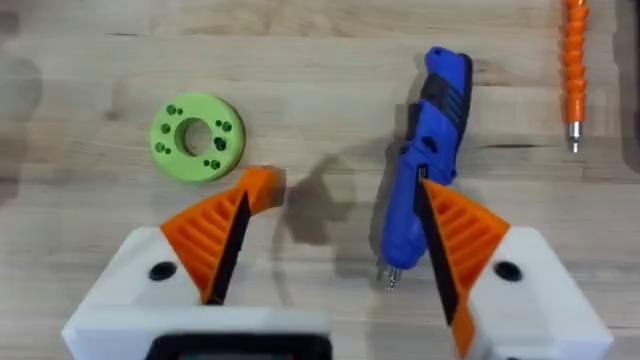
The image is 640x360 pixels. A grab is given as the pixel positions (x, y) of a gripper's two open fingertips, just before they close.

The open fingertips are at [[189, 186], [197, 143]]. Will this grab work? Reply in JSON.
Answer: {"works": true}

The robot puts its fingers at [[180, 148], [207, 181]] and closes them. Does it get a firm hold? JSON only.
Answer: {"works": false, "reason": "too_narrow"}

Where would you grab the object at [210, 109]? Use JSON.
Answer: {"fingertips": [[202, 136], [214, 87]]}

